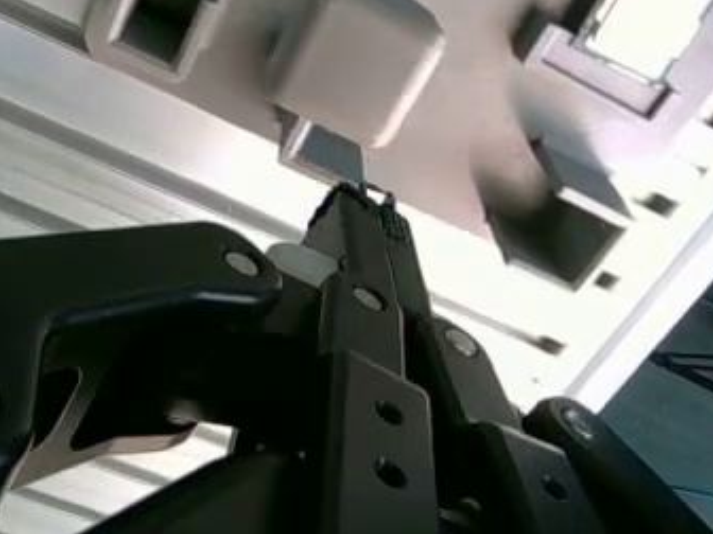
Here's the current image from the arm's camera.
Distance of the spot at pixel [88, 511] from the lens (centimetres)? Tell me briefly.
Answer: The camera is 43.2 cm from the spot at pixel [88, 511].
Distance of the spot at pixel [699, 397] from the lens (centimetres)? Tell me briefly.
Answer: The camera is 153.1 cm from the spot at pixel [699, 397].
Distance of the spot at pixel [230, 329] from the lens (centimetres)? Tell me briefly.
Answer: The camera is 11.1 cm from the spot at pixel [230, 329].
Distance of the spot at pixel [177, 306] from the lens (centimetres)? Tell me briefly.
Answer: The camera is 10.3 cm from the spot at pixel [177, 306].
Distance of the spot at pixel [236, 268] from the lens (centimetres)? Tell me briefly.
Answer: The camera is 11.8 cm from the spot at pixel [236, 268].
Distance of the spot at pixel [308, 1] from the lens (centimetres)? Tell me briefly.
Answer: The camera is 16.8 cm from the spot at pixel [308, 1].
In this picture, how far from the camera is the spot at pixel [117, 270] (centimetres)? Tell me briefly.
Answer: About 10.1 cm.
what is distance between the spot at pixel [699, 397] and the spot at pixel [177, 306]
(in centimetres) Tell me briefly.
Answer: roughly 157.8 cm
